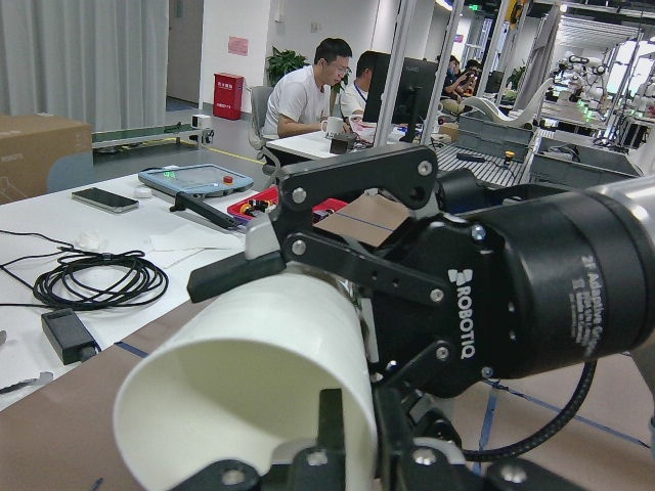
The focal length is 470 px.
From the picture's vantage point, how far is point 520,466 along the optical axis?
105 mm

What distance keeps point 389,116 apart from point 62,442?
1.079 meters

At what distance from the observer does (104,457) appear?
47.4 centimetres

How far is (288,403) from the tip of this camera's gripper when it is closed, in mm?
51

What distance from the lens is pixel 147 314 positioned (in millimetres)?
835

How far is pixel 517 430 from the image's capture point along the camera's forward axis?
612mm

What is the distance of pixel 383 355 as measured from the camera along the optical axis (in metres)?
0.197

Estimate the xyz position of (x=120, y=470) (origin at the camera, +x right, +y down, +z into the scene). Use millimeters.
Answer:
(-206, 219, 466)

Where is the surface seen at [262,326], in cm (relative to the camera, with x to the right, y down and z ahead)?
(-2.1, 2.5, 14.7)

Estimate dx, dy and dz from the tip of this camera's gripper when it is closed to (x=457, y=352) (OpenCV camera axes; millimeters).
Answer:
(41, -13, 39)

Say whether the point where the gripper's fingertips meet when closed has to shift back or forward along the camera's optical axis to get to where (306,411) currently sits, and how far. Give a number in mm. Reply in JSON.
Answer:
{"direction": "forward", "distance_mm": 38}

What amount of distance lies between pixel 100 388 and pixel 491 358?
19.83 inches

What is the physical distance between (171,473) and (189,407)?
0.079 feet

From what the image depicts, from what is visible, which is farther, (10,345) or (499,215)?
(10,345)

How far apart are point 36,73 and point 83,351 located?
3.431 meters

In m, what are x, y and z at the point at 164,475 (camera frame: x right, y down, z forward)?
(-0.060, 0.083, 0.172)

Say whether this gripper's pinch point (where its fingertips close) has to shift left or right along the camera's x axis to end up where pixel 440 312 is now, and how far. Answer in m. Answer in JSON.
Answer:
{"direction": "right", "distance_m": 0.033}

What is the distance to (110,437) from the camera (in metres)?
0.497

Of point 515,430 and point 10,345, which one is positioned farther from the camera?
point 10,345

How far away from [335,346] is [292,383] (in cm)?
6.1

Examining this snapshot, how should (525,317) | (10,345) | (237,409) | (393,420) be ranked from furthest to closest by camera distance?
(10,345), (237,409), (525,317), (393,420)

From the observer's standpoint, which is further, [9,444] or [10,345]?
[10,345]

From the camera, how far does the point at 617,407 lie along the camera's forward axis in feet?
2.249

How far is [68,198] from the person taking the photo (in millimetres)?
1232

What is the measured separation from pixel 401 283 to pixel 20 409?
0.510 meters

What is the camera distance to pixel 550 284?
173mm

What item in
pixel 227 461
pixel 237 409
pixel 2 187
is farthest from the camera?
pixel 2 187
